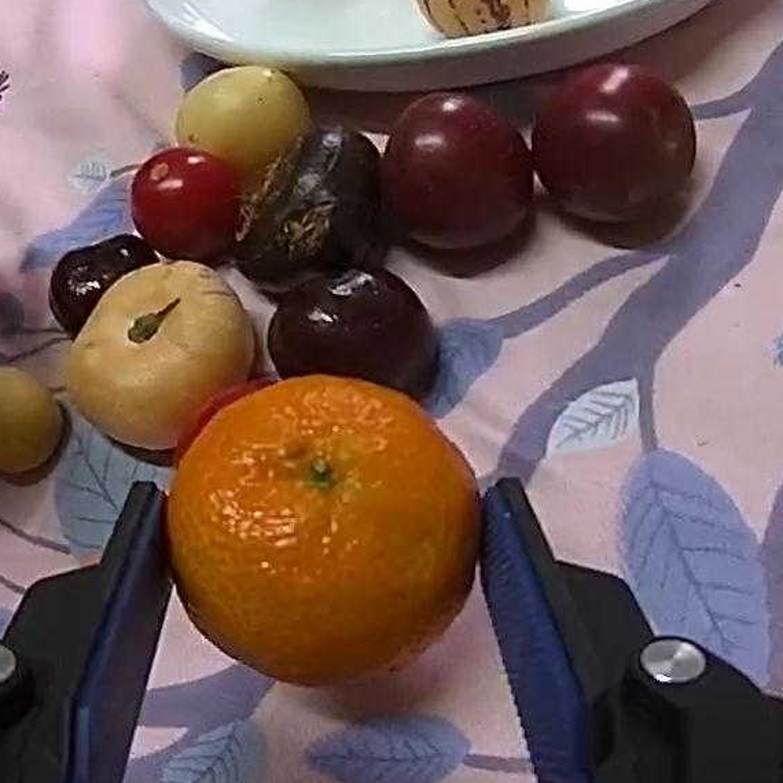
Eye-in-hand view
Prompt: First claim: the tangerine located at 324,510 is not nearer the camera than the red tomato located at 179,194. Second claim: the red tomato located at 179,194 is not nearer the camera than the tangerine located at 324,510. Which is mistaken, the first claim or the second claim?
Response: The first claim.

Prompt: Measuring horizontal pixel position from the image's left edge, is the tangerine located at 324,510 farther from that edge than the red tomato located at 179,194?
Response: Yes.

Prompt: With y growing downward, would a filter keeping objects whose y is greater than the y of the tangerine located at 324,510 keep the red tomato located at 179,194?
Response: No.

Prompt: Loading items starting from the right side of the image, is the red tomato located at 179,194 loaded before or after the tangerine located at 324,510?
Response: After.

